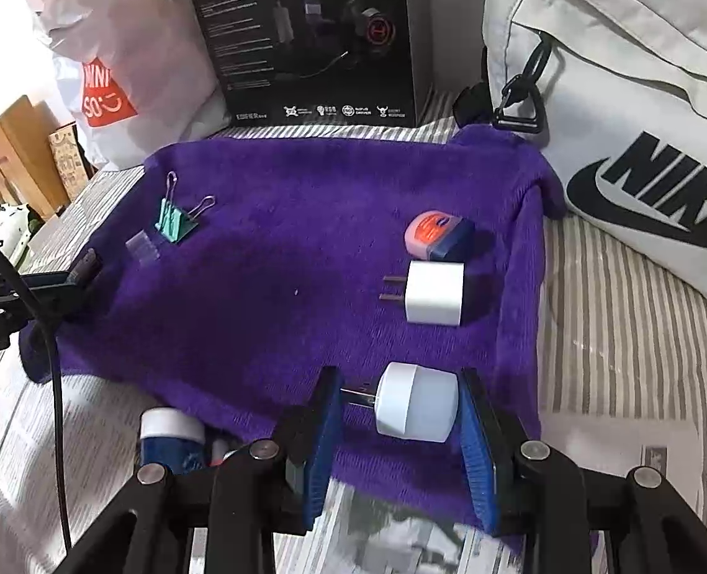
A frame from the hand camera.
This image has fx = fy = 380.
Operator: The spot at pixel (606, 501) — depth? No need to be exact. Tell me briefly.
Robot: Around 6 centimeters.
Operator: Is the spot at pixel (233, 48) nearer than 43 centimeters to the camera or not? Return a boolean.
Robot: True
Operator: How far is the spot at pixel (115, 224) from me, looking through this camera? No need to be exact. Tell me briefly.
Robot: I'd estimate 28 centimeters.
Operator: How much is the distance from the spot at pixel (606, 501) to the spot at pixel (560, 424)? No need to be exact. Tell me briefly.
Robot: 11 centimeters
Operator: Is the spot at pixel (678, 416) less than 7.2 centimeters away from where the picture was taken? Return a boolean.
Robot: False
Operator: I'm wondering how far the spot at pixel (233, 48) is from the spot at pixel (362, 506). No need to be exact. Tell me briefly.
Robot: Best guess: 39 centimeters.
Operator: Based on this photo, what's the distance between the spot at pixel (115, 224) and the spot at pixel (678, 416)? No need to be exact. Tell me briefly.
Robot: Around 42 centimeters, point to point.
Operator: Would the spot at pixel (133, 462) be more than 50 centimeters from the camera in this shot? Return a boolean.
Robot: False
